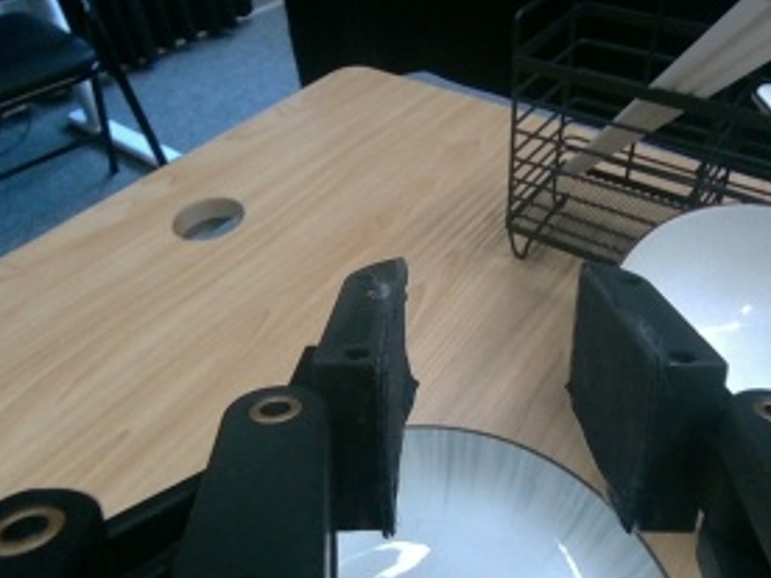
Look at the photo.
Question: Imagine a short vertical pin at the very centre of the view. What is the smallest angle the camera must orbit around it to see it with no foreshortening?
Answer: 43 degrees

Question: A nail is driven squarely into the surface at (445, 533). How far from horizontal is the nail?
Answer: 75 degrees

